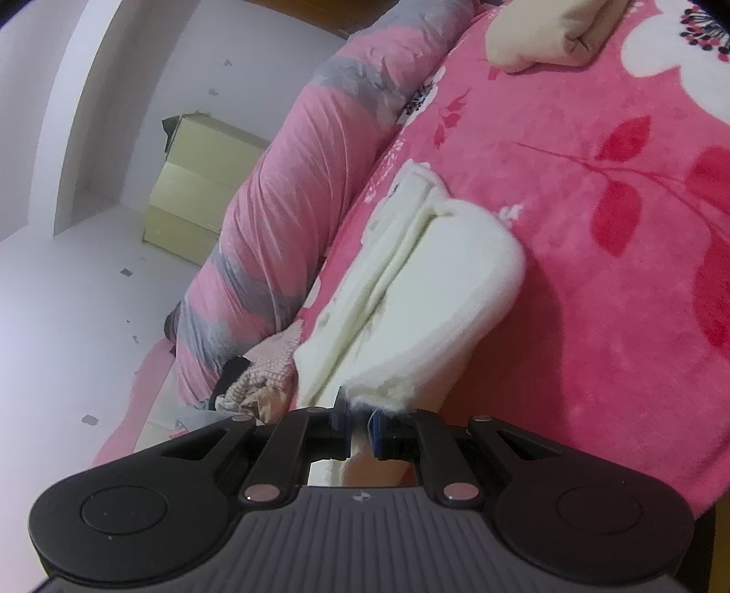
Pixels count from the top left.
[request] How much distance separates the camera from the spot at (644,283)?
[reply] The depth is 125 mm.
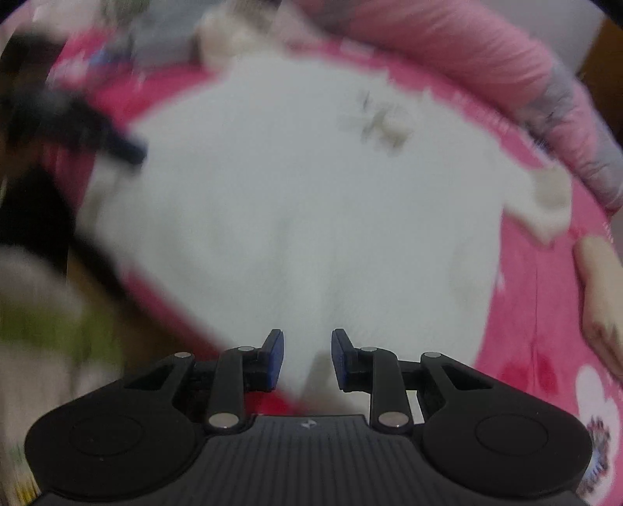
[request] How much distance separates the camera from the spot at (160,114)?
[reply] The depth is 331 mm.
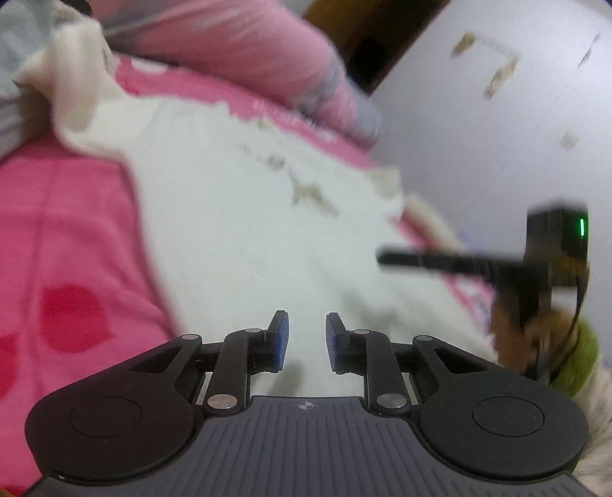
[request] How much distance separates the camera from the spot at (474,297)?
[reply] The depth is 638 mm.
